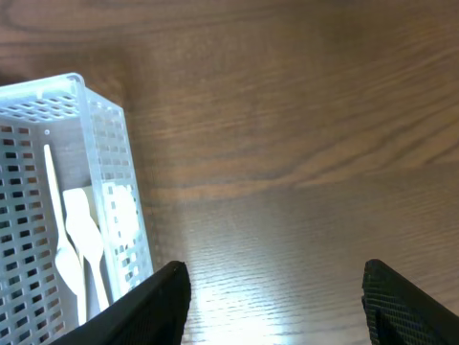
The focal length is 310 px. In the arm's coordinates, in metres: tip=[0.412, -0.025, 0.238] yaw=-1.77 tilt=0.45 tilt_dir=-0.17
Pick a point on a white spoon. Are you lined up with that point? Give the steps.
White spoon: pixel (68, 266)
Spot straight below the gripper: (274, 208)
Error right in the picture ≈ -0.226 m
Error up in the picture ≈ -0.066 m
Picture right, in the arm's axes = (cos(yaw), sin(yaw)) = (cos(-1.77), sin(-1.77)) = (-0.198, -0.980)
Picture up, in the arm's axes = (-sin(yaw), cos(yaw)) = (0.980, -0.198)
Move = error right × picture right + error up × picture up = -0.226 × (-0.198, -0.980) + (-0.066) × (0.980, -0.198) = (-0.020, 0.235) m
Goal = tip + move = (0.412, -0.025) + (-0.020, 0.235) = (0.392, 0.210) m
Length of the move = √((-0.020)² + 0.235²) = 0.236 m
Lined up (within 0.02 m)? 0.236 ≥ 0.02, so no
